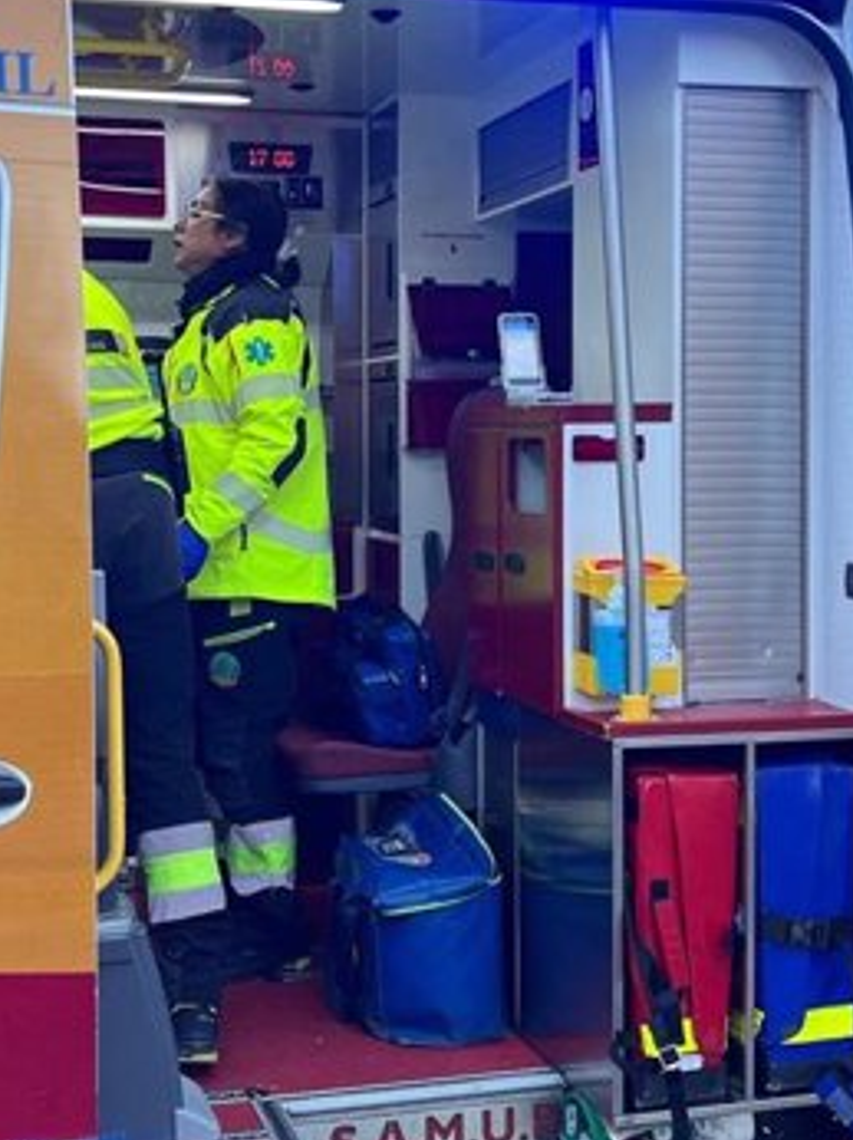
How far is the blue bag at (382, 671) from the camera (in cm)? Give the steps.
Edges: (386, 599), (386, 748)
Actual size ~ 33.1 cm
Size in the image = 748 - 599 = 149 px
Focal length ~ 1810 px
Distance from the camera = focal length * actual size / size in the image = 1810 * 33.1 / 149 = 402.1 cm
